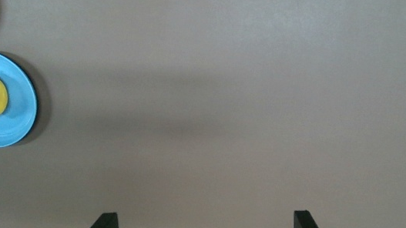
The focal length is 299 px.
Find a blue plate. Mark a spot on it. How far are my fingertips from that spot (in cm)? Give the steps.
Where the fingertips would meet: at (207, 215), depth ≈ 16.4 cm
Blue plate: at (20, 113), depth ≈ 60.4 cm
Forward = object depth - fingertip depth = 60.4 - 16.4 = 44.0 cm
Right of the fingertips ≈ -41.0 cm
Down from the fingertips ≈ -4.6 cm
Straight-line distance = sqrt(forward^2 + right^2 + down^2) = sqrt(44.0^2 + (-41.0)^2 + (-4.6)^2) = 60.3 cm
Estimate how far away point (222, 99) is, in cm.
59.4
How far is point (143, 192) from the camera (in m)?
0.642
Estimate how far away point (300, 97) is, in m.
0.587
